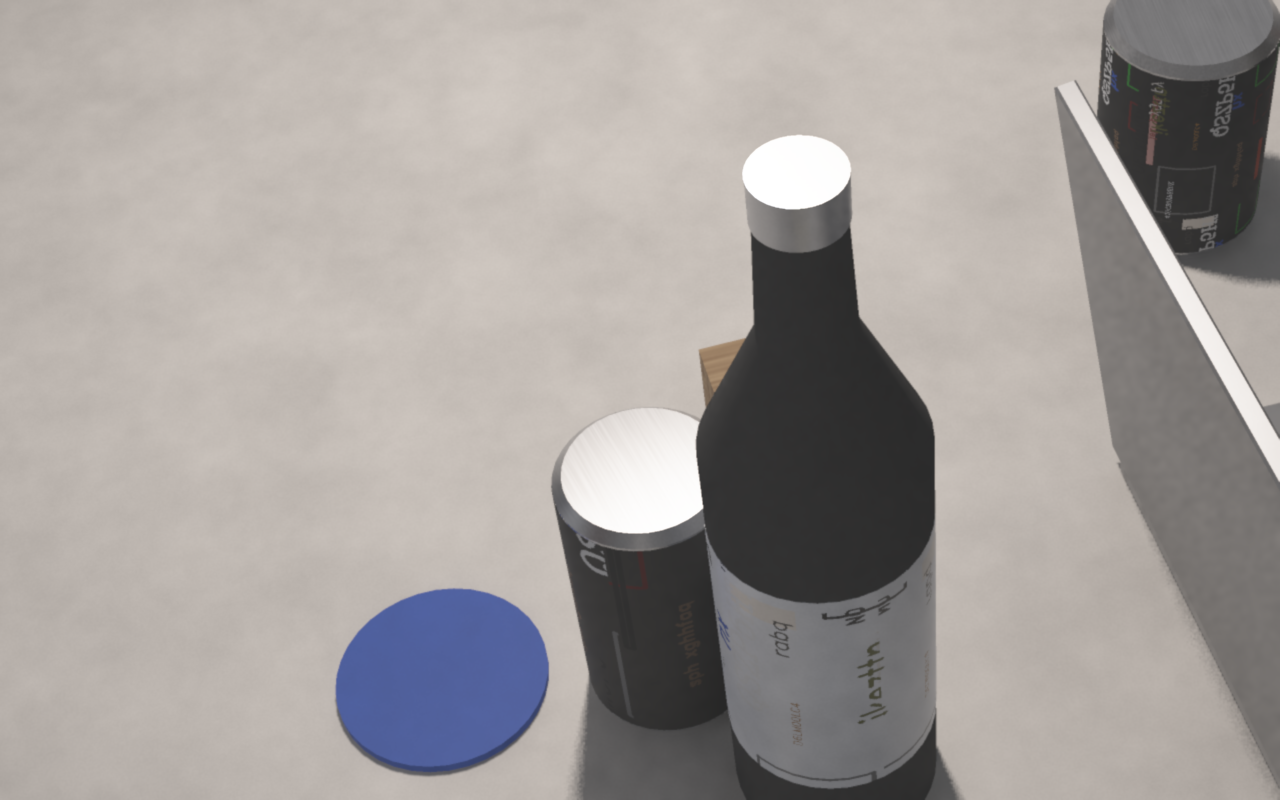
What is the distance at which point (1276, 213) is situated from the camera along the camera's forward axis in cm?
101.4

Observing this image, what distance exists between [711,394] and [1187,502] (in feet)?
0.720

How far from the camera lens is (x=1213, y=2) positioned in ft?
3.108

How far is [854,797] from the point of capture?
79.6 cm

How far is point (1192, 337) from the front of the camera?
2.259 ft

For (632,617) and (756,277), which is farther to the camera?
(632,617)

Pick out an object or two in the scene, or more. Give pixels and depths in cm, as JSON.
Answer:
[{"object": "bottle", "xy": [819, 512], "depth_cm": 68.0}]

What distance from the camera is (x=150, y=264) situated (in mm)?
1068

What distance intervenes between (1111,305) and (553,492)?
214 millimetres

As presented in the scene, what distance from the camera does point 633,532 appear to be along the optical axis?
0.772 meters

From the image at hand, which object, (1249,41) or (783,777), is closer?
(783,777)

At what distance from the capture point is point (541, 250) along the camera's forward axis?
104.7 cm

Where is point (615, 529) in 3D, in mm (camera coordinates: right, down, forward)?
(-9, 45, 774)

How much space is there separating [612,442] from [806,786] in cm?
14.1

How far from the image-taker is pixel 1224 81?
0.924m

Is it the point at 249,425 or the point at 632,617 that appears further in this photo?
the point at 249,425

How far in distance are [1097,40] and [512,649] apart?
44.9 centimetres

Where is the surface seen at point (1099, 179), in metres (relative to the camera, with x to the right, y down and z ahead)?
(0.154, -0.074, 0.747)
